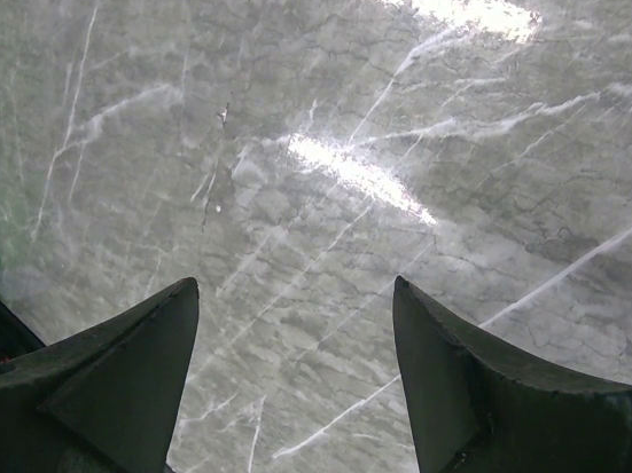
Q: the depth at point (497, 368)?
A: 7.6 cm
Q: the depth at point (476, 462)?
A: 7.5 cm
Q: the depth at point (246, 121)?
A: 24.3 cm
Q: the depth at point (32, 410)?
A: 6.1 cm
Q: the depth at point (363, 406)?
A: 25.3 cm
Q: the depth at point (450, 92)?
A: 18.4 cm
